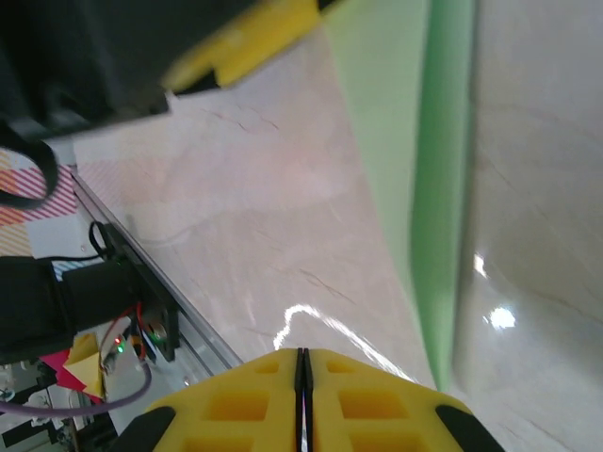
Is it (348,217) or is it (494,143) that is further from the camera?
(348,217)

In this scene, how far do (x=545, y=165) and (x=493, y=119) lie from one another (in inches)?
0.69

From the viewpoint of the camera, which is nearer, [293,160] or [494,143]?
[494,143]

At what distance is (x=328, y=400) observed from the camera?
64mm

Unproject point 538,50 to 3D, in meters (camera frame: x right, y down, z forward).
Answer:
(0.056, -0.041, 0.085)

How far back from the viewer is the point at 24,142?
0.263 ft

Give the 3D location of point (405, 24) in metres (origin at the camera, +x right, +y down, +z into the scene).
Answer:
(0.032, -0.060, 0.109)

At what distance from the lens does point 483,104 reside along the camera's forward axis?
97mm

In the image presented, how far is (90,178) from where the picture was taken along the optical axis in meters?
0.489

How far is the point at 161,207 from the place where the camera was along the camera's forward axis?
0.988 ft

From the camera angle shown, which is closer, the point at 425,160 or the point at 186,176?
the point at 425,160

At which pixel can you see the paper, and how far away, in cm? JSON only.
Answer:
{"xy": [415, 189], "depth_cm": 11.7}

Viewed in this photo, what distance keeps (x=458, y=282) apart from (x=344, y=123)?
6.7cm

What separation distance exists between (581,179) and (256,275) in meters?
0.154

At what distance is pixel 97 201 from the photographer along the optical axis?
0.484 m

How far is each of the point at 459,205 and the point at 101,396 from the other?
3.160 feet

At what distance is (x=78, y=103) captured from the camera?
0.222ft

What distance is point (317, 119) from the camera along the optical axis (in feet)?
0.474
